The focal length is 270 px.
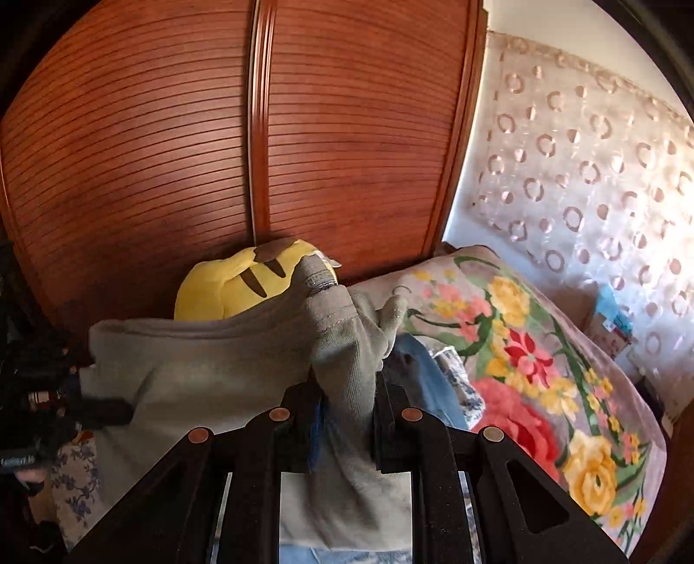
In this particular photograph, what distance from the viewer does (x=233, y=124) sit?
1.533 feet

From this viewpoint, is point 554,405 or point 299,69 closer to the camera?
point 299,69

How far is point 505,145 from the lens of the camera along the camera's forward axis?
1.309m

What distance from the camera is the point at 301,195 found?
655 millimetres

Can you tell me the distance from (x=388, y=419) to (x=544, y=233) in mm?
1782

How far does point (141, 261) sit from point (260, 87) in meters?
0.485

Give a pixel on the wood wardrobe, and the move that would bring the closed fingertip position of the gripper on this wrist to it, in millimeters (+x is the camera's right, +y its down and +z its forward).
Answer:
[174,152], offset (-360, -343, 300)

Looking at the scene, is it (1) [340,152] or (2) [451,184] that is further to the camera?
(2) [451,184]

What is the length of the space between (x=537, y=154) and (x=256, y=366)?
181.4cm

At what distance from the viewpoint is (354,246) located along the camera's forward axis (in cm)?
87.8

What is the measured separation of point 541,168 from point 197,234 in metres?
1.761

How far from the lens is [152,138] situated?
0.379m

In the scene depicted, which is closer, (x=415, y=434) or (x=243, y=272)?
(x=415, y=434)

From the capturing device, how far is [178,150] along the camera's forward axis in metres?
0.432

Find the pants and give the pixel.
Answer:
[208,373]

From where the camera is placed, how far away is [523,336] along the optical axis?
2.400ft

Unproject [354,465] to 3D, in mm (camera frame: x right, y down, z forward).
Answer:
(4, 62, 88)

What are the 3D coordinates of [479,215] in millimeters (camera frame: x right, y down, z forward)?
(956, -579, 1679)

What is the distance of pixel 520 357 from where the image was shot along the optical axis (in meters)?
0.664
